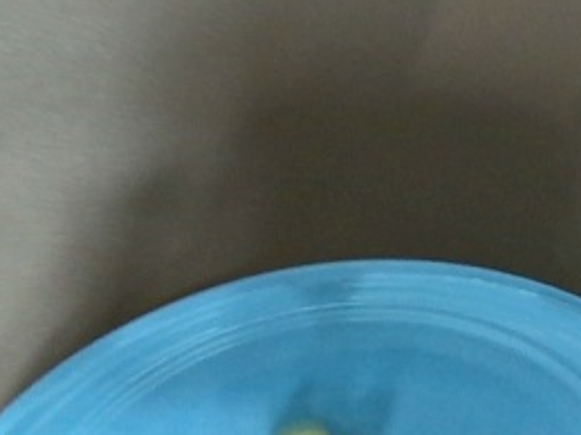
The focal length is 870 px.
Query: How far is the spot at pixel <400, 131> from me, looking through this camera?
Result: 18.6 centimetres
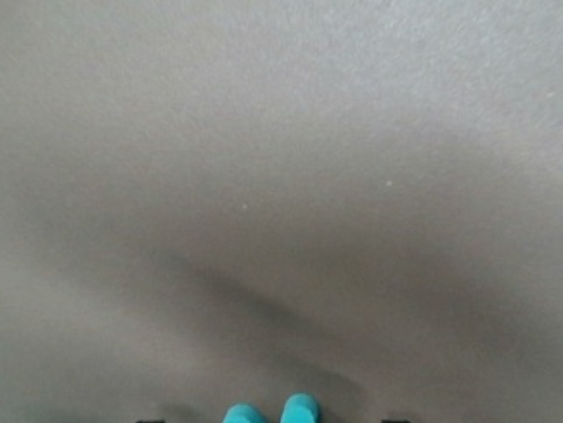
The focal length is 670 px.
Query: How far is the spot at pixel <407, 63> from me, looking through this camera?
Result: 14.9 centimetres
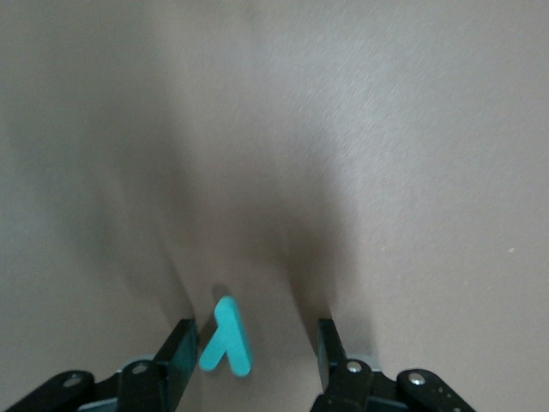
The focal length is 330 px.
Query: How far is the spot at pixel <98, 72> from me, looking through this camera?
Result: 14.0 centimetres
